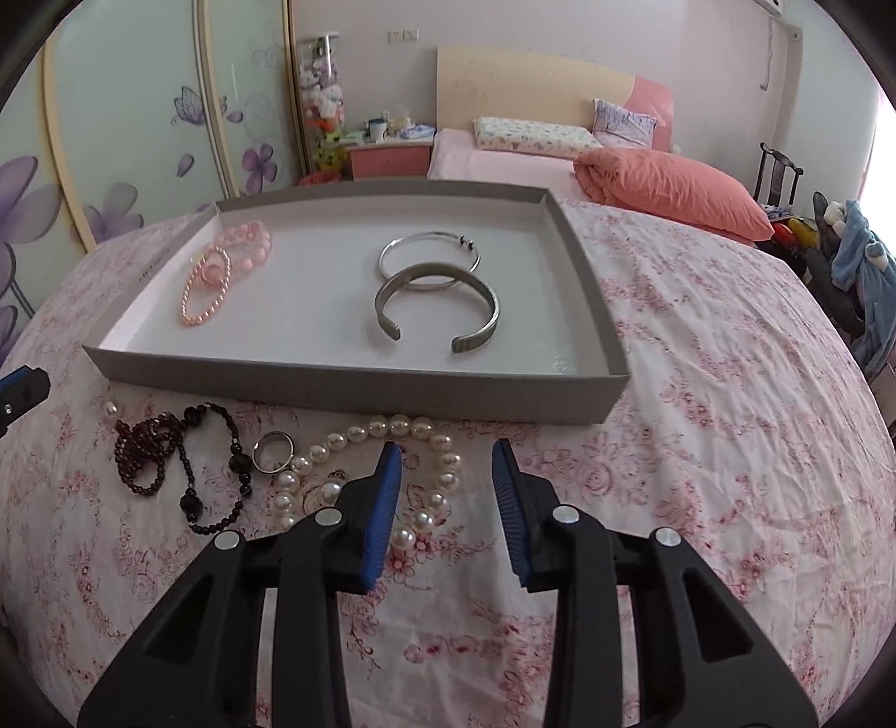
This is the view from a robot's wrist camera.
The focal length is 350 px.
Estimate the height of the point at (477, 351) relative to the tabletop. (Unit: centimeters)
It's 0.0 centimetres up.
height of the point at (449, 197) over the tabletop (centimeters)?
It's 1.9 centimetres up.
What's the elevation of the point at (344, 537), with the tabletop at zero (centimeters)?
It's 4.6 centimetres up.
